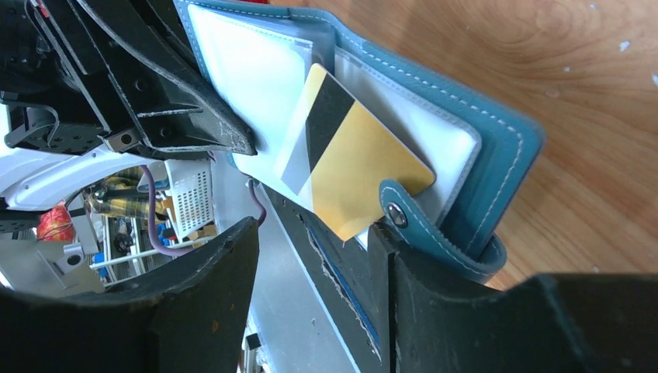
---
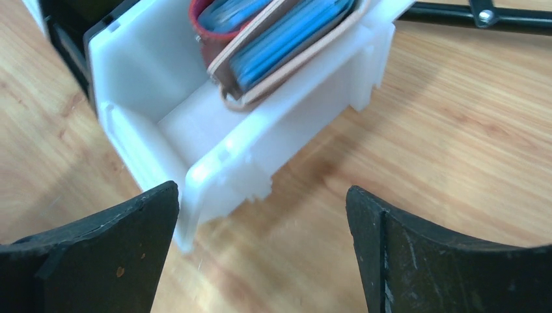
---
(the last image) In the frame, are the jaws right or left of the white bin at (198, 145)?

right

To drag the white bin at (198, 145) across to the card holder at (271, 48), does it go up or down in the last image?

up

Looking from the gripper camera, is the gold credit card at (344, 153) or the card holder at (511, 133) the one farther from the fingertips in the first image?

card holder

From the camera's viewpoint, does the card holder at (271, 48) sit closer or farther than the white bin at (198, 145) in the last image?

closer

